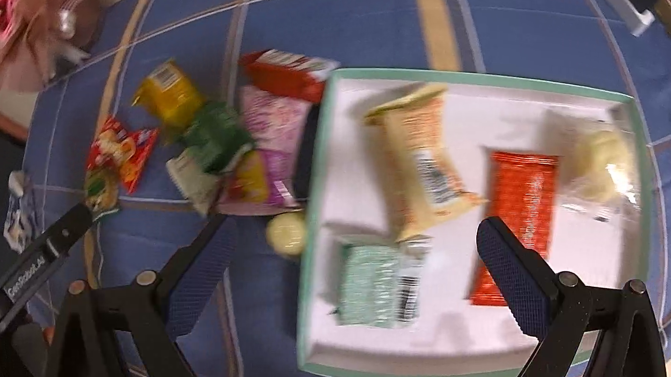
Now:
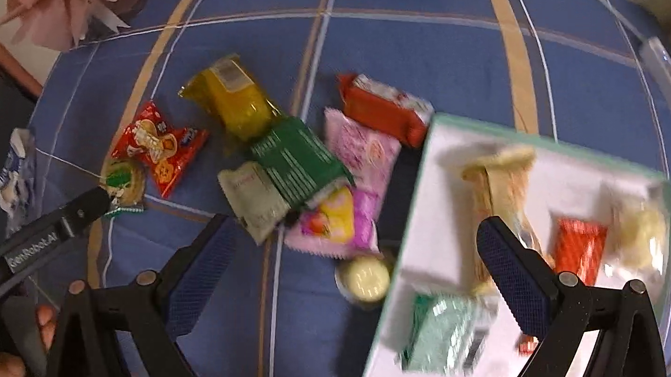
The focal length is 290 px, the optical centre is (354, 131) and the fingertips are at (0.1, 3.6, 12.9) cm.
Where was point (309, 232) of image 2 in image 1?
[233, 197]
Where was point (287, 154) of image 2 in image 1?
[204, 133]
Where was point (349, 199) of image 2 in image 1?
[258, 161]
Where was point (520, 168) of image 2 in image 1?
[432, 107]
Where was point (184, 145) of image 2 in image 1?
[140, 145]
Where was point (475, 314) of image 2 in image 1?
[399, 261]
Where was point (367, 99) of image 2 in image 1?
[268, 70]
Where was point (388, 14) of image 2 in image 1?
out of view
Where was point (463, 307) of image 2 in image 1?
[386, 254]
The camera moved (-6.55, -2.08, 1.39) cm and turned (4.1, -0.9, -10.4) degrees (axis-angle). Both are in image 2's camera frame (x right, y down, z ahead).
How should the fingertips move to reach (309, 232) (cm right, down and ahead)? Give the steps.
Match in image 1: (233, 197)
Lens distortion: too large to triangulate
Depth by eye ≈ 18.2 cm
Right of the camera ≈ -3.0 cm
Down from the camera ≈ 6.7 cm
Offset = (right, down, depth) − fingertips = (-3.0, 6.7, 18.2) − (0.1, 3.6, 12.9) = (-3.1, 3.1, 5.3) cm
Between the fingers? no
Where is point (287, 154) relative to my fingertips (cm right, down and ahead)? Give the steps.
Match in image 1: (204, 133)
Lens distortion: too large to triangulate
Depth by eye ≈ 18.6 cm
Right of the camera = (x − centre x) × depth ÷ focal length = (287 − 354) × 18.6 ÷ 290 = -4.3 cm
Down from the camera = (y − centre y) × depth ÷ focal length = (154 − 131) × 18.6 ÷ 290 = 1.5 cm
Offset = (right, down, depth) − fingertips = (-4.3, 1.5, 18.6) − (0.1, 3.6, 12.9) = (-4.4, -2.1, 5.7) cm
Between the fingers? no
